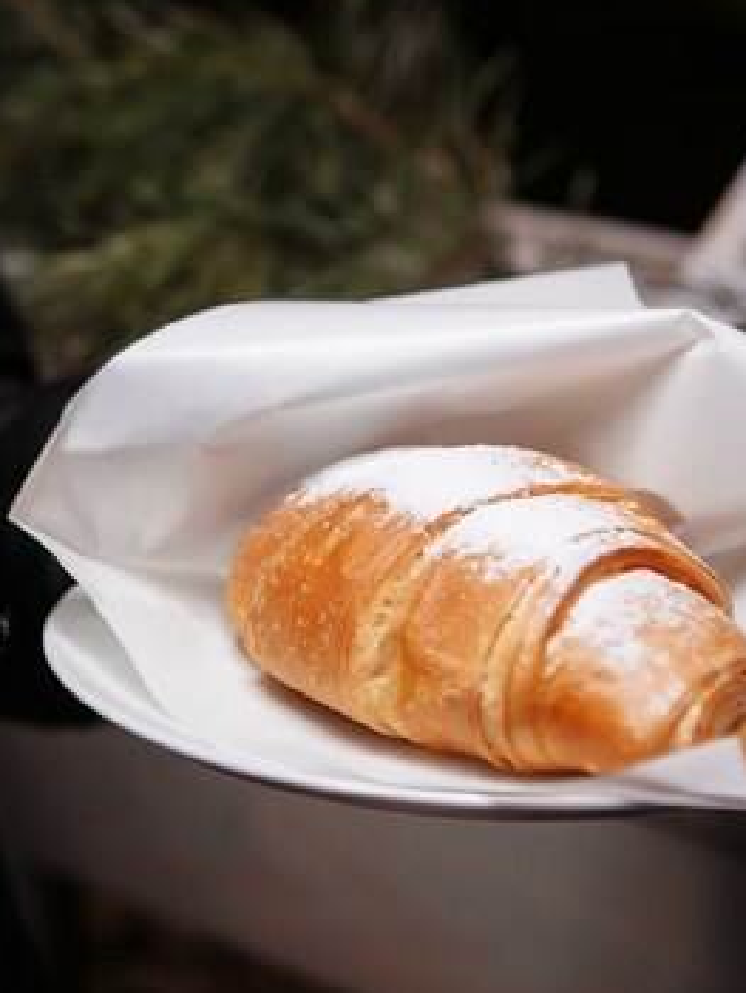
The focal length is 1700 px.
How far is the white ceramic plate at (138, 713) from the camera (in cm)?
53.2
